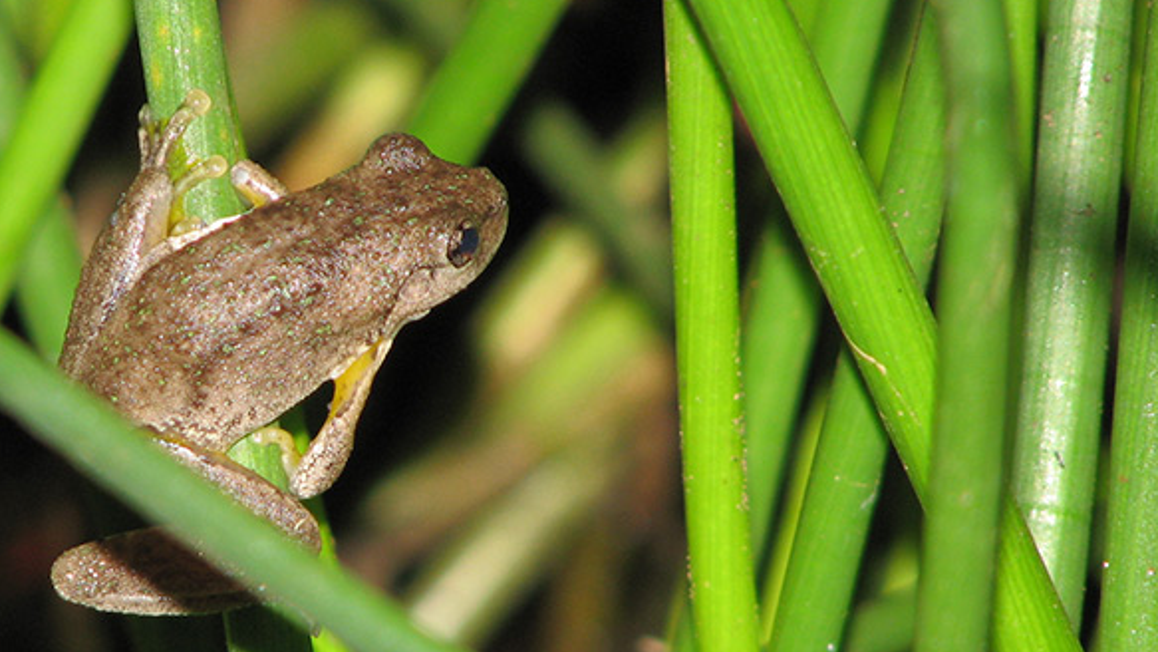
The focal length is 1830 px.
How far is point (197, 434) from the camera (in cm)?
13.4
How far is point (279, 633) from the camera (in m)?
0.113
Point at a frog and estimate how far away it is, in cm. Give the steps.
Pixel: (255, 330)
Opposite edges: (60, 593), (406, 136)
Span in the image = √((406 − 60)² + (593 − 136)²) = 573 px
Physical span ≈ 4.2 cm
Depth = focal length × physical span ÷ span in the image = 1830 × 4.2 ÷ 573 = 13.4 cm
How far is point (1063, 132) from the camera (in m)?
0.111
